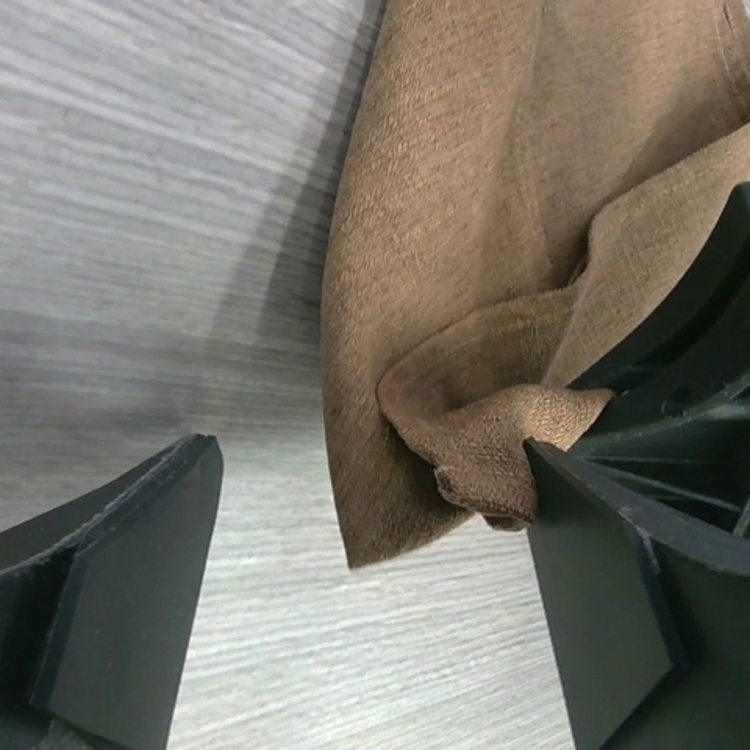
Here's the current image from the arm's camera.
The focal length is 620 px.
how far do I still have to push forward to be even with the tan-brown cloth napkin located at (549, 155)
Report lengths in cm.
12.8 centimetres
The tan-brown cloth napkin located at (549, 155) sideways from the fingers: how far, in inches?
right 2.6 inches
